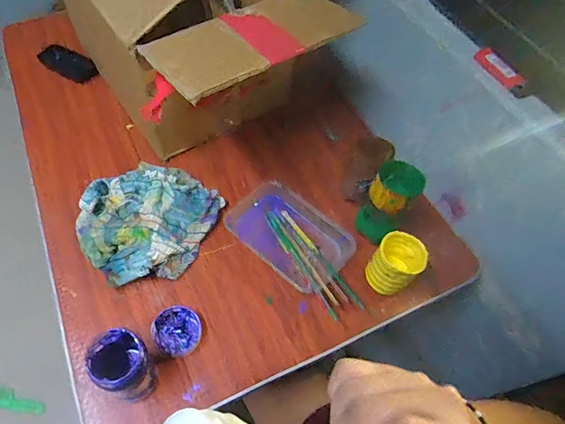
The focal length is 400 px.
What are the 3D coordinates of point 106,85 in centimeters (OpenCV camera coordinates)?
(-31.4, -22.5, 69.4)

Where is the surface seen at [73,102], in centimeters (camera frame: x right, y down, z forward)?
(-36.5, -19.0, 67.5)

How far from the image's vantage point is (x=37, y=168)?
0.592 meters

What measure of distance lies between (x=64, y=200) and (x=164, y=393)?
31.9 centimetres

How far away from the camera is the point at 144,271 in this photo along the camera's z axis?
1.628 feet

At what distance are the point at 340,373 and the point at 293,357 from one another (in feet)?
0.862

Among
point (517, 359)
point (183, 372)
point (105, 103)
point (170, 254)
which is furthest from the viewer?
point (105, 103)

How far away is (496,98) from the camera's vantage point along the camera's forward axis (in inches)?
19.09

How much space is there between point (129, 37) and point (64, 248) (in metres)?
0.289

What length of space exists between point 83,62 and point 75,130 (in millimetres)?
157

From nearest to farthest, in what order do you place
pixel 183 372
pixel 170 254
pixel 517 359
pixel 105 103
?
pixel 183 372 < pixel 170 254 < pixel 517 359 < pixel 105 103

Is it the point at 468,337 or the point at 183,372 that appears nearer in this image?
the point at 183,372

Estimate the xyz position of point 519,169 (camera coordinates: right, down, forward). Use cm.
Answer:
(27.5, -4.9, 49.3)

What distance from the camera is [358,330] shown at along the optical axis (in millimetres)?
504

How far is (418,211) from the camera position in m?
0.598

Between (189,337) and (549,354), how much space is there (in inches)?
18.33

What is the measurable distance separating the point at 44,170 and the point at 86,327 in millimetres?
266

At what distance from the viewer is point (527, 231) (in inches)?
20.60

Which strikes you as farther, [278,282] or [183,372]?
[278,282]

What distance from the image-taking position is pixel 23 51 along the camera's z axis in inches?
28.42

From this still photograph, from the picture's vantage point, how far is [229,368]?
47.3 centimetres

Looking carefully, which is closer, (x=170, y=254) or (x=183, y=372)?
(x=183, y=372)

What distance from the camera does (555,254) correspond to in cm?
50.2
